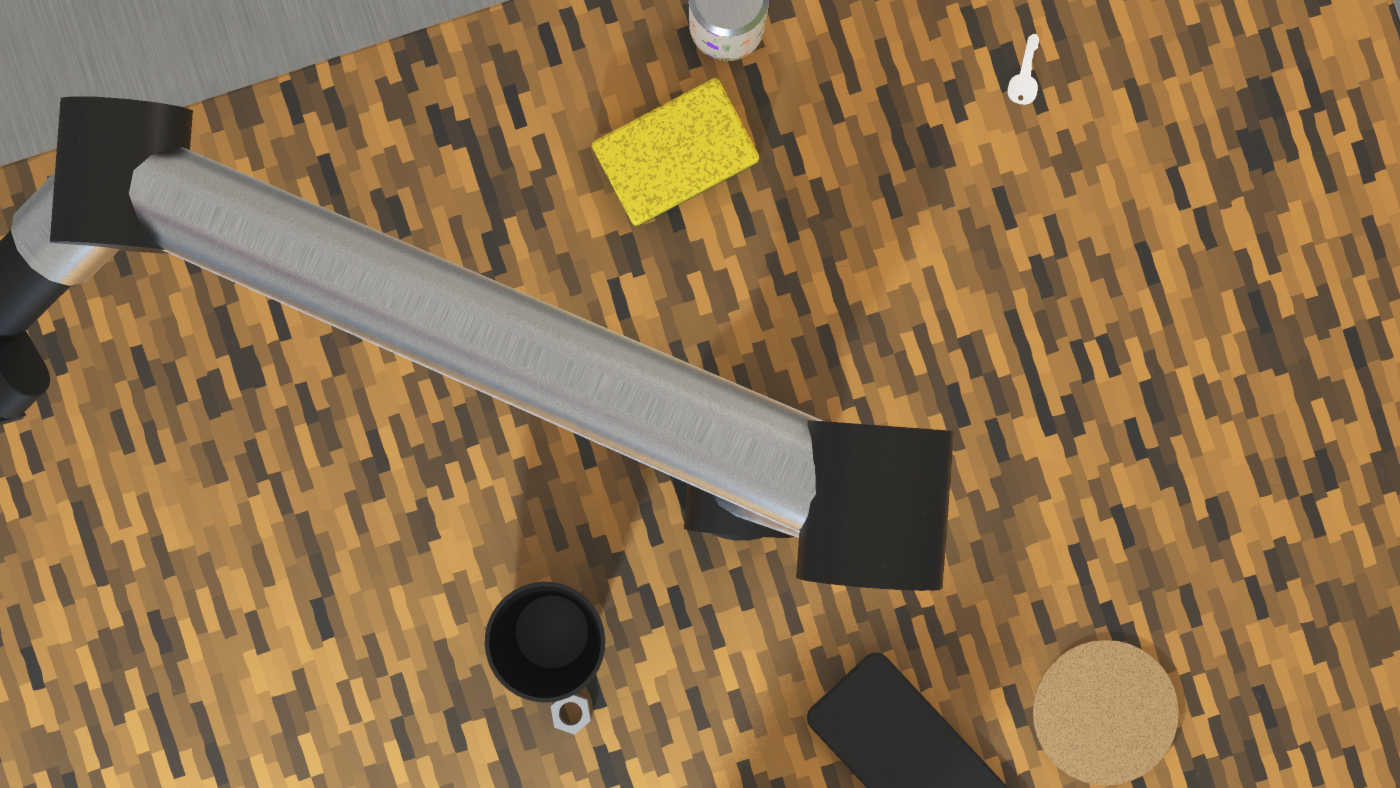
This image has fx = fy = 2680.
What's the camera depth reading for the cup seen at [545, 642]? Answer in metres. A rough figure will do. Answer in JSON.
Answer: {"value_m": 1.9}
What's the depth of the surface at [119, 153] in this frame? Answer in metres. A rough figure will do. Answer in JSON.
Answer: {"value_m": 1.4}
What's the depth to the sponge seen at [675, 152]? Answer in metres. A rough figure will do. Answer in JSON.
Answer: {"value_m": 1.9}
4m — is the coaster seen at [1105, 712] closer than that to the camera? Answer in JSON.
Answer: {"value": true}
